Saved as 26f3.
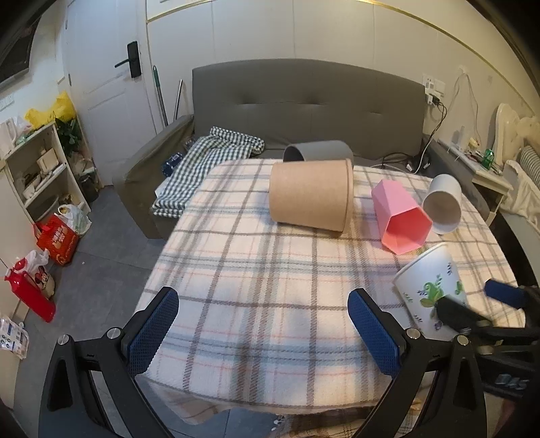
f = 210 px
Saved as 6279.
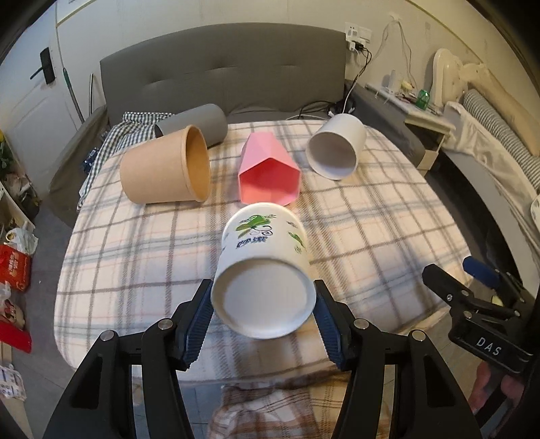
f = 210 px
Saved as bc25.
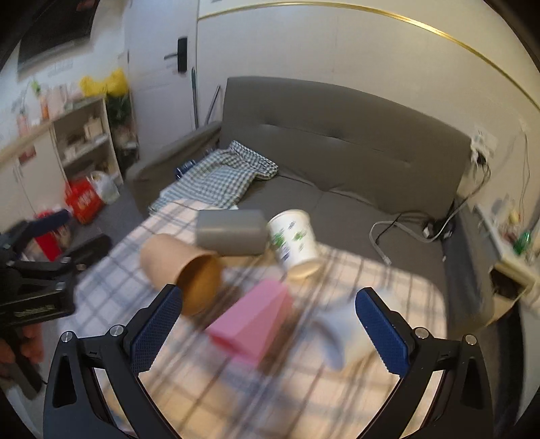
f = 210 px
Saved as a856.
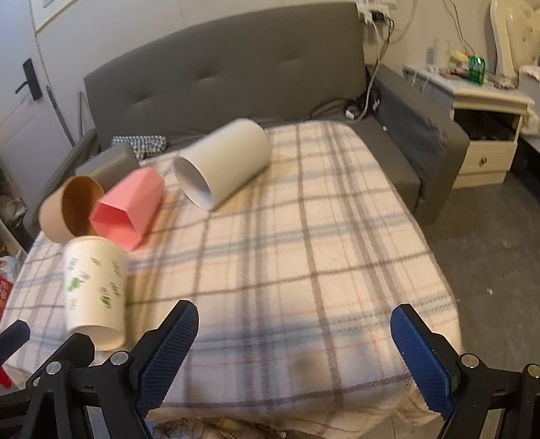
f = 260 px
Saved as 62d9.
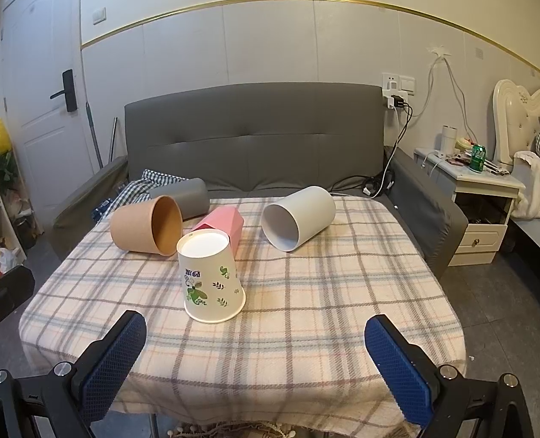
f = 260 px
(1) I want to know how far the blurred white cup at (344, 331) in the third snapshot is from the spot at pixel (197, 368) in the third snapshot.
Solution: It's about 0.167m.
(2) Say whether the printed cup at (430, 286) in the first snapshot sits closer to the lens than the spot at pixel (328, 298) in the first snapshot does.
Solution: yes
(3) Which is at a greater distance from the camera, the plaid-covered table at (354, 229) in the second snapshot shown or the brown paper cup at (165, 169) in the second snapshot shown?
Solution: My answer is the plaid-covered table.
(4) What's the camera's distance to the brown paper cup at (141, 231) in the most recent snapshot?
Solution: 0.324m from the camera.
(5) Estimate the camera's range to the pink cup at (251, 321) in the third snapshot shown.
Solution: 0.186m from the camera.
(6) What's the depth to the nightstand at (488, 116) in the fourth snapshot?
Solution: 0.788m.
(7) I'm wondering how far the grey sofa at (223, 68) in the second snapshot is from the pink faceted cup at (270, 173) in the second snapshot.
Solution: Estimated: 0.764m.
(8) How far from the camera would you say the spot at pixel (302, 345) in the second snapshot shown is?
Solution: It's 0.149m away.
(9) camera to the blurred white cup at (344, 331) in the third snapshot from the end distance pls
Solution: Depth: 0.172m.
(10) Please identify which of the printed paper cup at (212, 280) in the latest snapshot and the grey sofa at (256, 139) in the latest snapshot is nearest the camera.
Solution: That's the printed paper cup.
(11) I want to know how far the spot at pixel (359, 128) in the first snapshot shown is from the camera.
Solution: Around 0.784m.
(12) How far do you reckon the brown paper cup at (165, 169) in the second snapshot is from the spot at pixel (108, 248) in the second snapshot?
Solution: About 0.121m, straight-line.
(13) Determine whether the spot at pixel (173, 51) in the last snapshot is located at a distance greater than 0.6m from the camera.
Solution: yes
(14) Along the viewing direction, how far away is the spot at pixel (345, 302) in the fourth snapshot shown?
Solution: Depth: 0.177m.
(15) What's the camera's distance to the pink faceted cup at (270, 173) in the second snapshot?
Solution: 0.236m from the camera.
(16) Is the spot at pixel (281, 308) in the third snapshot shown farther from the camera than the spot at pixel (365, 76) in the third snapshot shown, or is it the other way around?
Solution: Looks like the spot at pixel (365, 76) in the third snapshot shown.
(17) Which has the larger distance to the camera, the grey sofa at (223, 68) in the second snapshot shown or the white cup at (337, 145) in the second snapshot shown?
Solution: The farther one is the grey sofa.
